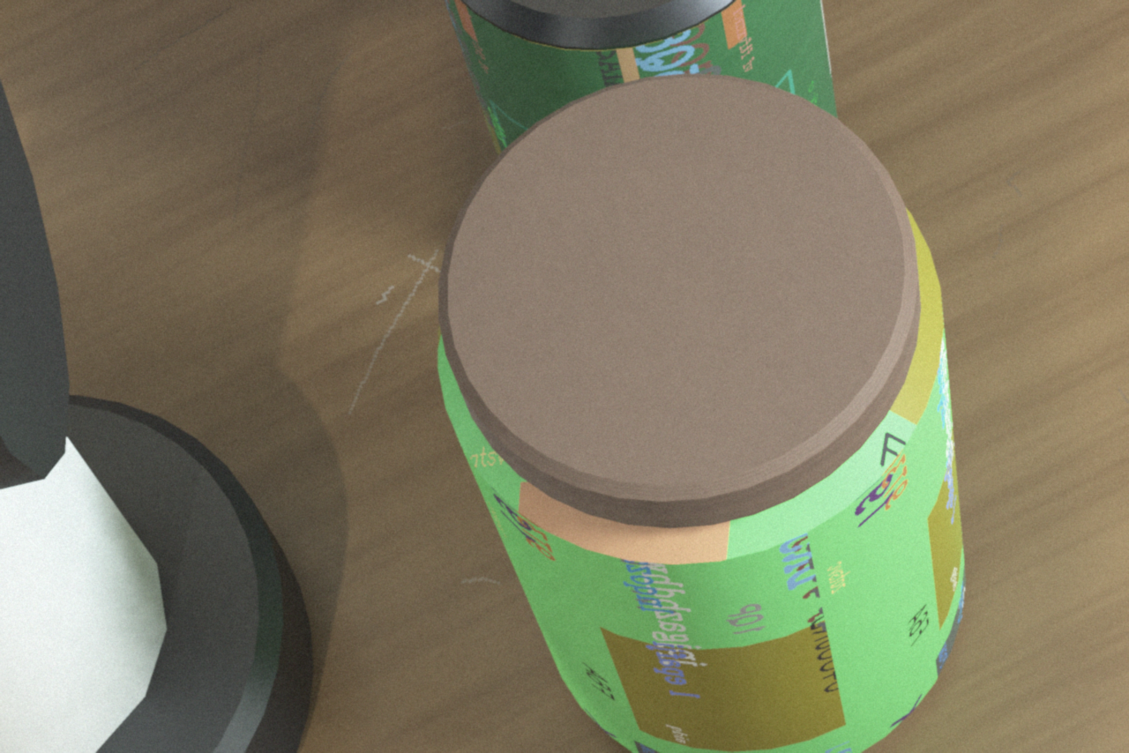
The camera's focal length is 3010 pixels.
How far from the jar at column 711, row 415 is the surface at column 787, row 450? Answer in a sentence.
Going straight from the surface at column 787, row 450 to the jar at column 711, row 415 covers 0.014 metres.
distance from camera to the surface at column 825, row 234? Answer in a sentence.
The camera sees the surface at column 825, row 234 at a depth of 0.499 metres.
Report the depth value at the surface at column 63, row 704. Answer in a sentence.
The scene depth at the surface at column 63, row 704 is 0.571 metres.
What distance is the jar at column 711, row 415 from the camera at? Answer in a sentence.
In camera coordinates, the jar at column 711, row 415 has a depth of 0.487 metres.
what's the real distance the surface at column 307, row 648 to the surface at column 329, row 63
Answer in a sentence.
From the surface at column 307, row 648 to the surface at column 329, row 63 it is 0.148 metres.
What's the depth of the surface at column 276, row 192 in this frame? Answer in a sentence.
The distance between the lens and the surface at column 276, row 192 is 0.684 metres.
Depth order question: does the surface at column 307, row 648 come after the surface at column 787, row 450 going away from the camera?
yes
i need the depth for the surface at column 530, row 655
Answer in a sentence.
The range from the camera to the surface at column 530, row 655 is 0.625 metres.
